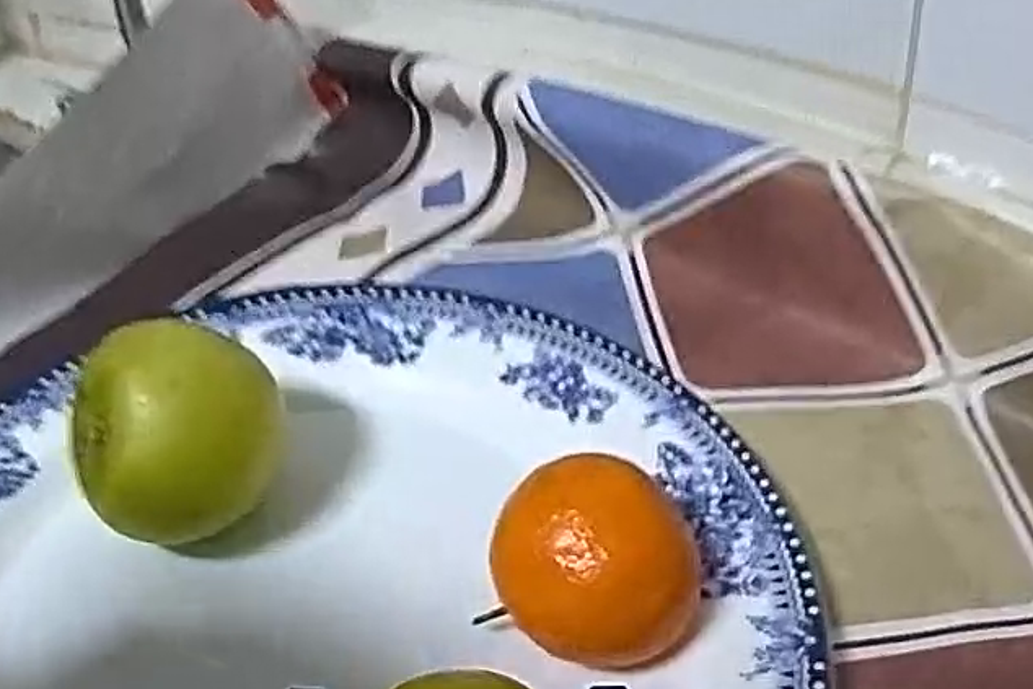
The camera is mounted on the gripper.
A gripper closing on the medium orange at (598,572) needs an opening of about 4 cm.
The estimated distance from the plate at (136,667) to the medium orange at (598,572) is 10 cm.
